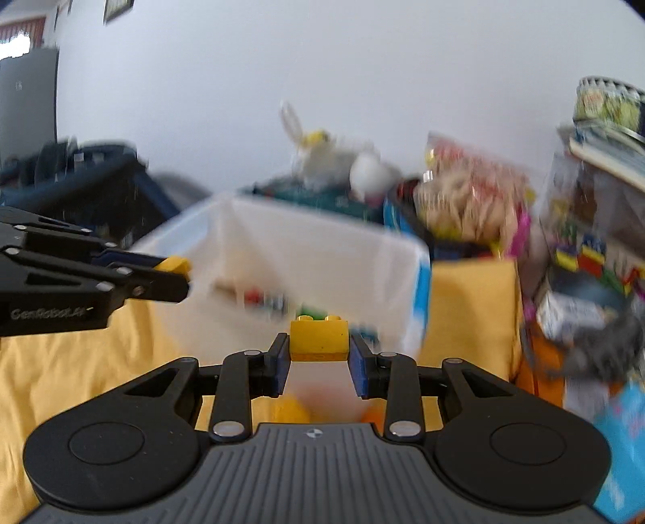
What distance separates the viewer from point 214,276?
1.308 feet

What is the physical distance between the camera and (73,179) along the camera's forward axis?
44.2 cm

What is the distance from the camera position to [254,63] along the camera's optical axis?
2.222 feet

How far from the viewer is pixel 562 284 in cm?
34.9

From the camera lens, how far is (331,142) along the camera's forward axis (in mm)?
582

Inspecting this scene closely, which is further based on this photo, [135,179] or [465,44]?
[135,179]

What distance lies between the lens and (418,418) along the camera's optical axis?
0.199ft

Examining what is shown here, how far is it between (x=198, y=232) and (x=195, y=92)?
29.41 inches

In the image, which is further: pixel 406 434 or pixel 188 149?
pixel 188 149

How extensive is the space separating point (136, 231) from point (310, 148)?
73.4 centimetres

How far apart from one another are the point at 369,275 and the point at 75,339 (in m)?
0.396

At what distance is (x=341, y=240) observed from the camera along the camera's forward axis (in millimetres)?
347

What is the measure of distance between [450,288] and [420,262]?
152mm

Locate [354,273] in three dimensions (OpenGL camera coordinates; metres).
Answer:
(0.042, -0.002, -0.362)

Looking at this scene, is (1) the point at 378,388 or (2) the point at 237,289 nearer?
(1) the point at 378,388

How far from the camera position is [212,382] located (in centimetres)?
8.6

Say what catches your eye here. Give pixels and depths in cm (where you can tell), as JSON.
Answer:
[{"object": "white toy rabbit", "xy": [319, 156], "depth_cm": 58.8}, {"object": "clear bag", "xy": [472, 193]}, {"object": "yellow cloth", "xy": [72, 362], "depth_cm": 26.5}, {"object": "dark crate", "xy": [92, 189], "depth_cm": 49.8}]

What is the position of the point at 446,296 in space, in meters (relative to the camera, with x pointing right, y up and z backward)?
(0.177, -0.034, -0.397)
